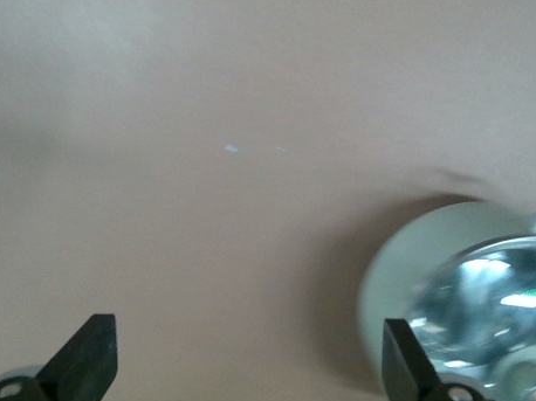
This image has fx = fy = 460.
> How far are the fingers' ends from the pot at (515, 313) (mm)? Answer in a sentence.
The gap from the gripper tips to the pot at (515, 313) is around 373 mm.
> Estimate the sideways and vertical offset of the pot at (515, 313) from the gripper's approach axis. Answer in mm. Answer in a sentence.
The alignment correction needed for the pot at (515, 313) in the tool frame is 240 mm to the right and 101 mm down.
